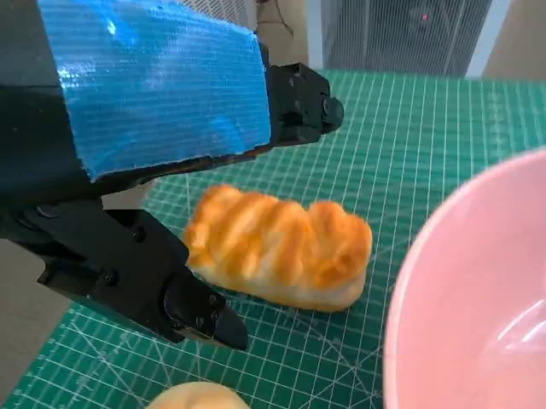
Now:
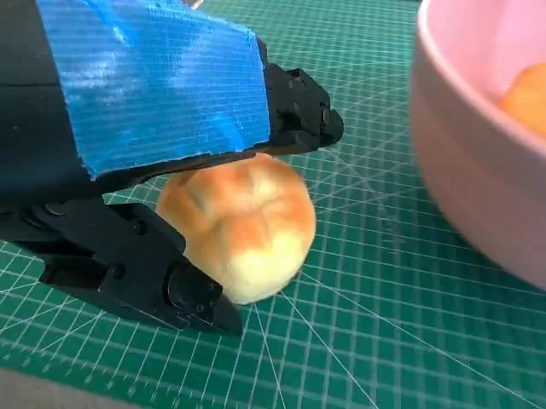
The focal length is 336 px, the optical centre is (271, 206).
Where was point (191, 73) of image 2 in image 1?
moved
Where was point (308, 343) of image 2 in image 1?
out of view
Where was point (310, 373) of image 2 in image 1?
out of view
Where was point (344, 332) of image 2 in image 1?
out of view
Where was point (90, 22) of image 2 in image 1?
on the gripper
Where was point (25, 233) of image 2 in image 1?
on the gripper
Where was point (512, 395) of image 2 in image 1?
out of view
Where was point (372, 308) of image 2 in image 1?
out of view
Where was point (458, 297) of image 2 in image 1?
out of view
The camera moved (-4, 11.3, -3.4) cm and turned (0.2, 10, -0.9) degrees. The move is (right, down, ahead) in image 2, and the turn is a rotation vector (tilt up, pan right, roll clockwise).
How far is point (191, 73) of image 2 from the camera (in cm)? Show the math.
Match in image 1: it moved, so can't triangulate
Depth ≈ 6.9 cm
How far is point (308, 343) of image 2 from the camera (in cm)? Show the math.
Match in image 1: out of view, so can't triangulate
Depth ≈ 14.4 cm
